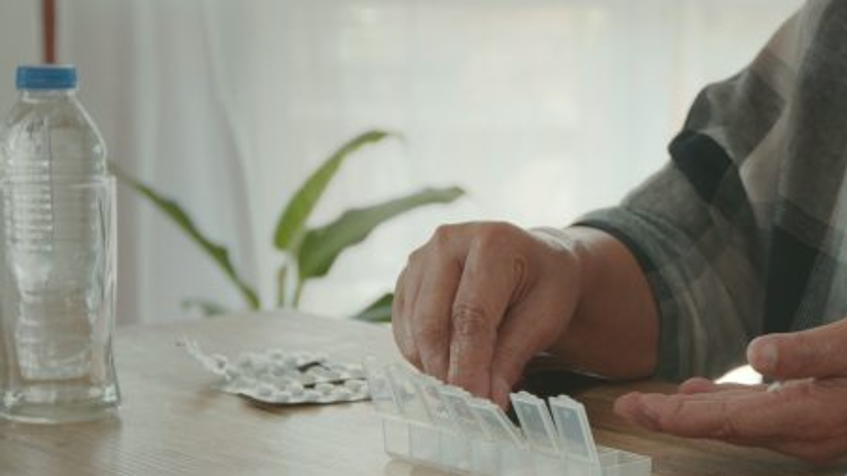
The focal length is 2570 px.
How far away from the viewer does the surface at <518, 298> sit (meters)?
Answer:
1.21
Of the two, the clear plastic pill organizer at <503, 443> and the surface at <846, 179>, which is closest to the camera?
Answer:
clear plastic pill organizer at <503, 443>
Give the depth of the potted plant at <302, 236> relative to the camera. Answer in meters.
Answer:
2.25
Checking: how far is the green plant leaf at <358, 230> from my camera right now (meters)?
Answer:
2.19
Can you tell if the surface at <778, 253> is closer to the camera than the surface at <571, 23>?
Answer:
Yes
